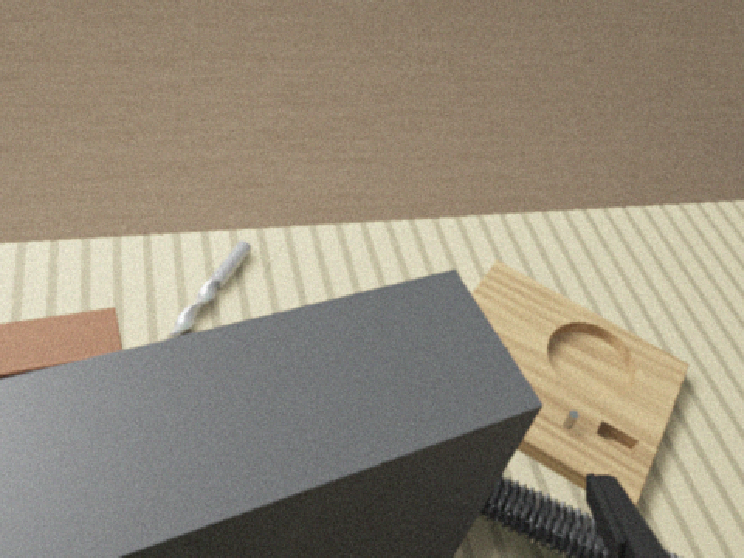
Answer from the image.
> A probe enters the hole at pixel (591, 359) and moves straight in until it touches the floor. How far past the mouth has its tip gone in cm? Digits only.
0.8
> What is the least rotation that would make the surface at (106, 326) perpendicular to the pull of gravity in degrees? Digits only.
0
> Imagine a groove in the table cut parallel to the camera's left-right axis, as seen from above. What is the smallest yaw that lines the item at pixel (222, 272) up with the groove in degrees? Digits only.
68
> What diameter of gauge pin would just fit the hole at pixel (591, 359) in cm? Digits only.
4.4
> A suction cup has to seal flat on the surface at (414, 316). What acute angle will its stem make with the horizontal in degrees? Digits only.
90
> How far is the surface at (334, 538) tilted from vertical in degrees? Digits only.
0
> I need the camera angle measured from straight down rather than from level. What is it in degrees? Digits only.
42
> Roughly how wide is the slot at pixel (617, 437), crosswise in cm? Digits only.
0.9
